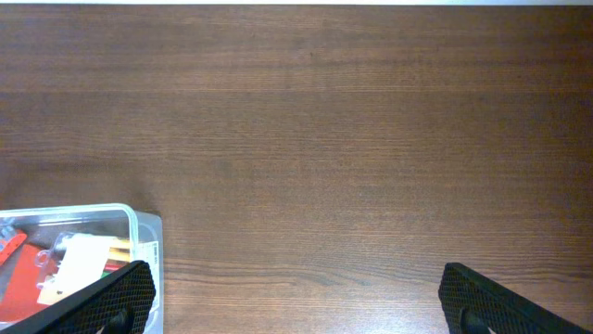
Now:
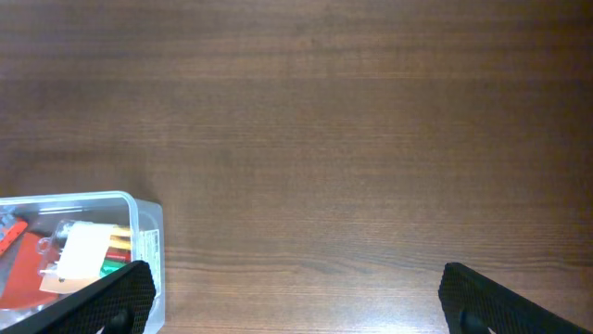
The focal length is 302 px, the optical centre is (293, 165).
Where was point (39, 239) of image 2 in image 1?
[38, 252]
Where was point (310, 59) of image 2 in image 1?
[309, 73]
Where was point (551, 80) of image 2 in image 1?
[544, 93]
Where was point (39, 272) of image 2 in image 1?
[37, 285]
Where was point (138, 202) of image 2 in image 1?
[138, 214]
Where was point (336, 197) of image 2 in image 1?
[335, 208]
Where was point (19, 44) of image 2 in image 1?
[23, 57]
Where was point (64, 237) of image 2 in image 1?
[63, 250]
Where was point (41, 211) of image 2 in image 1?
[40, 222]
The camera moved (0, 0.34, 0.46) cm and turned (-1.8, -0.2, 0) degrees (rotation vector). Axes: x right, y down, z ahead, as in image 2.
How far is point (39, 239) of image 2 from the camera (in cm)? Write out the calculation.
Same point in image 1: (38, 252)
Lens distortion: small
With the camera's turn undone = (38, 252) rotated by (1.8, 0.2, 0) degrees = (42, 242)
Parallax in x = 42 - 39 = 3 px, too small to triangulate
Depth by eye ≈ 40.0 cm
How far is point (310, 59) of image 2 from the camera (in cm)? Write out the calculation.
Same point in image 1: (309, 73)
Lens distortion: small
With the camera's turn undone = (309, 73) rotated by (1.8, 0.2, 0) degrees = (310, 63)
Parallax in y = 63 - 59 = 4 px, too small to triangulate
Depth by eye ≈ 45.1 cm
